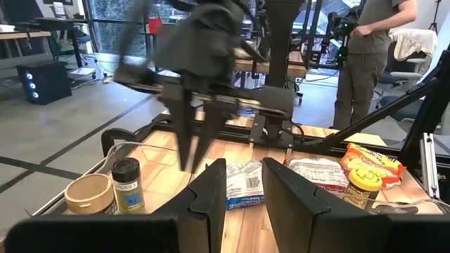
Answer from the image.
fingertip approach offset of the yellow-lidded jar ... 22.3cm
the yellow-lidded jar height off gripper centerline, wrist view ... Down: 15.4cm
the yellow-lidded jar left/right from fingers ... Right: 21.9cm
